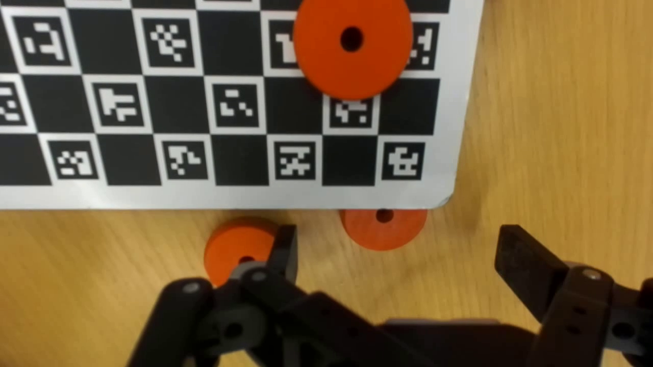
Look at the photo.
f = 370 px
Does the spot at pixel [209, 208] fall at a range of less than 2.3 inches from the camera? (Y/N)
N
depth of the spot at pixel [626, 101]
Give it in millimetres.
160 millimetres
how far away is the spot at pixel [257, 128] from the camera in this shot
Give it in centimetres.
13.4 centimetres
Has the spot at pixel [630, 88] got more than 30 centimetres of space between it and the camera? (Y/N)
N
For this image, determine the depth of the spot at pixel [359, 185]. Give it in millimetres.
143 millimetres
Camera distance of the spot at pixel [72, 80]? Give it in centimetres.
12.6 centimetres
